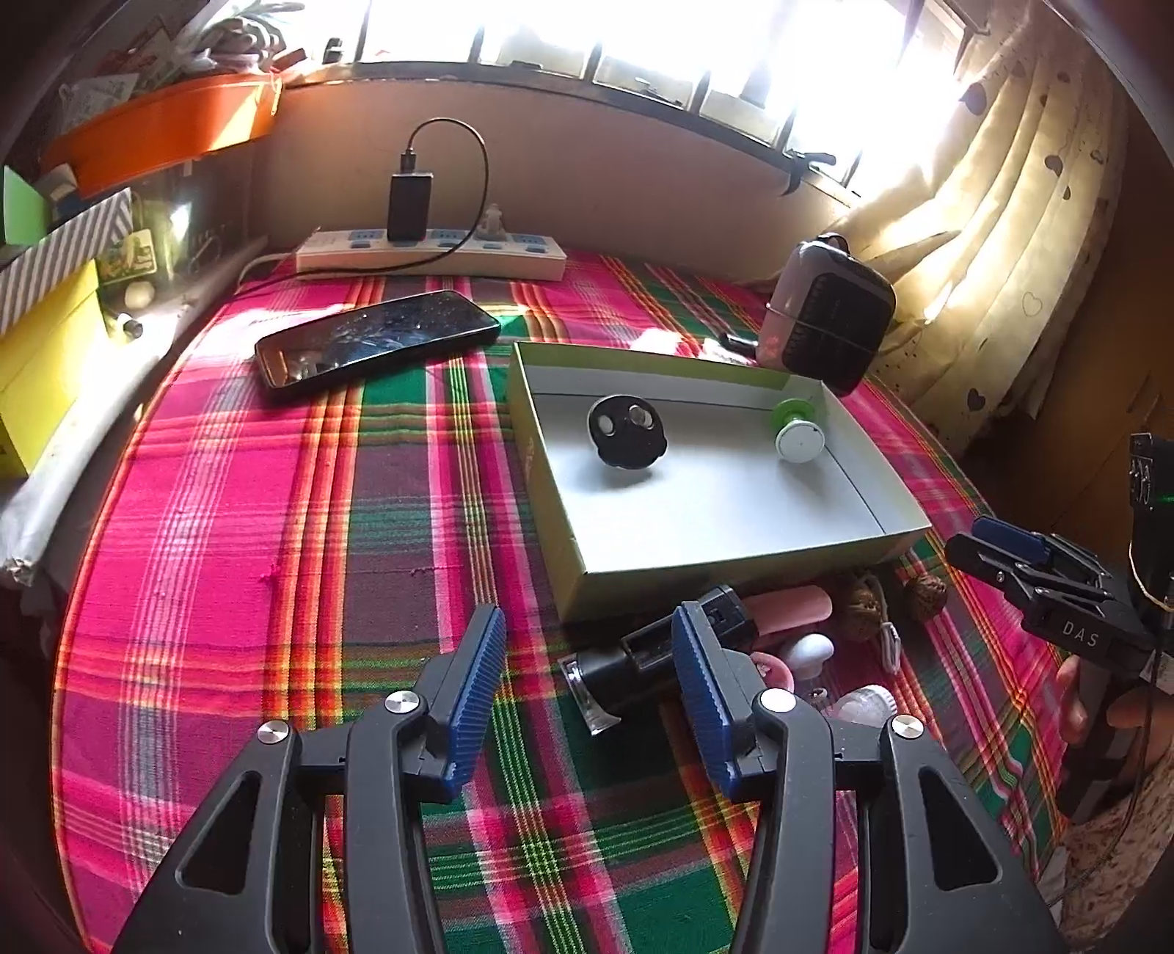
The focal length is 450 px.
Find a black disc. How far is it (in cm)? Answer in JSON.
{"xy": [626, 431], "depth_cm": 23.1}
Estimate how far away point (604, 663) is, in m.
0.138
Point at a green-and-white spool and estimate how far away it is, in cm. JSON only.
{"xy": [798, 433], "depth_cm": 27.0}
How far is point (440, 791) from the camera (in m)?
0.064
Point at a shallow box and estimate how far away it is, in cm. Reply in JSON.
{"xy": [705, 569], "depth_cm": 16.6}
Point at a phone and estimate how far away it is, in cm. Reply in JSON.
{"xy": [375, 341], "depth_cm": 24.7}
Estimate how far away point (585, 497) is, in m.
0.217
